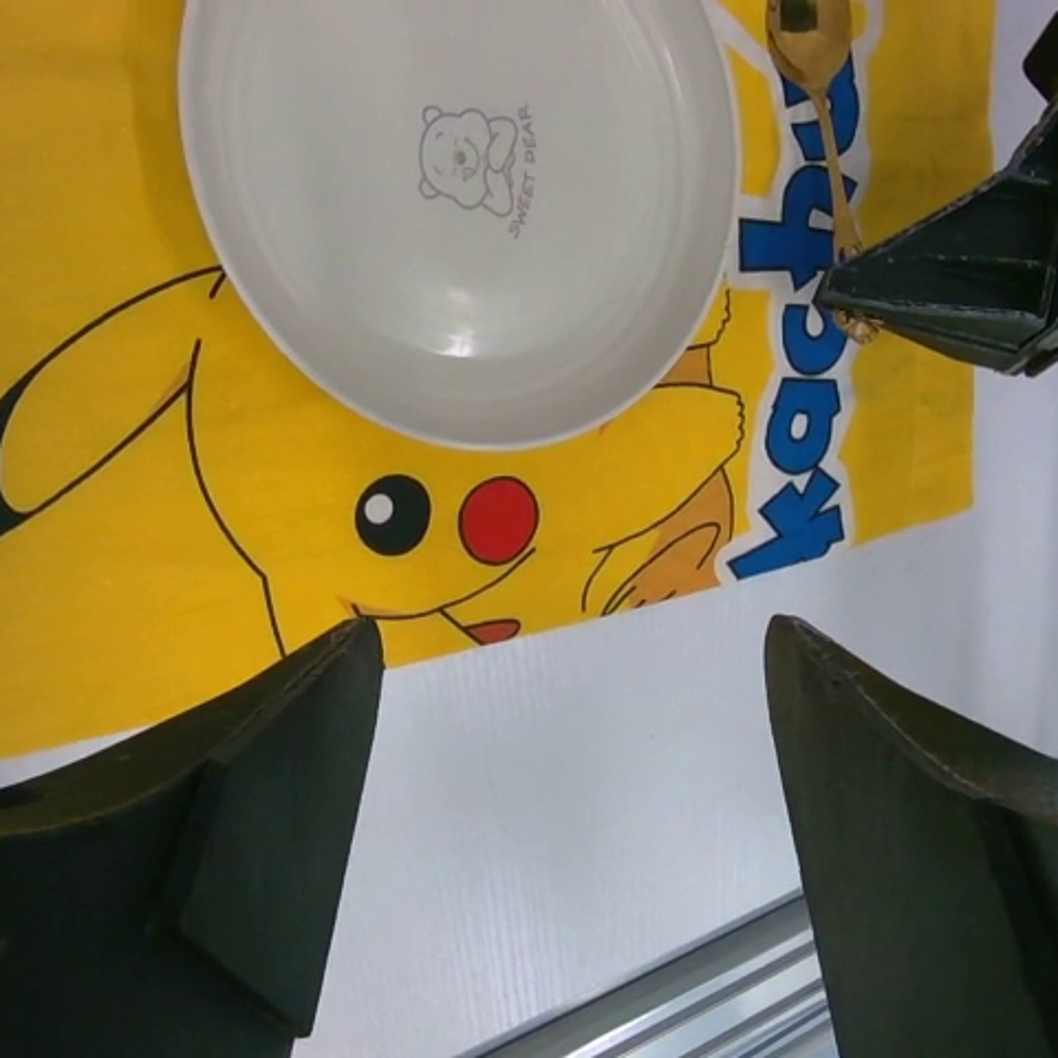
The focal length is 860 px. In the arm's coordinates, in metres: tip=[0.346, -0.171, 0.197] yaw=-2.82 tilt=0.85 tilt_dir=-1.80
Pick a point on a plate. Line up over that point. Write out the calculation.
Plate: pixel (468, 199)
Going straight down, the gripper lands at: (318, 510)
Gap right in the image: about 0.056 m
Gap up in the image: about 0.107 m
Image right, in the arm's axes = (cos(yaw), sin(yaw)) = (cos(-2.82), sin(-2.82)) = (-0.949, -0.316)
Image up, in the arm's axes = (-sin(yaw), cos(yaw)) = (0.316, -0.949)
Move = gap right * image right + gap up * image up = 0.056 * (-0.949, -0.316) + 0.107 * (0.316, -0.949) = (-0.019, -0.119) m
Goal = tip + move = (0.346, -0.171) + (-0.019, -0.119) = (0.327, -0.290) m
Length of the move = sqrt((-0.019)^2 + (-0.119)^2) = 0.121 m
Lined up before the move (within 0.02 m)? 0.121 >= 0.02, so no
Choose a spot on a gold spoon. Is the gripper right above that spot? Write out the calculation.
Gold spoon: pixel (810, 31)
Going straight down, the gripper lands at: (318, 510)
Gap right in the image: about 0.212 m
Gap up in the image: about 0.188 m
Image right, in the arm's axes = (cos(yaw), sin(yaw)) = (cos(-2.82), sin(-2.82)) = (-0.949, -0.316)
Image up, in the arm's axes = (-sin(yaw), cos(yaw)) = (0.316, -0.949)
Move = gap right * image right + gap up * image up = 0.212 * (-0.949, -0.316) + 0.188 * (0.316, -0.949) = (-0.142, -0.245) m
Goal = tip + move = (0.346, -0.171) + (-0.142, -0.245) = (0.204, -0.416) m
Length of the move = sqrt((-0.142)^2 + (-0.245)^2) = 0.283 m
Lined up (within 0.02 m)? 0.283 >= 0.02, so no
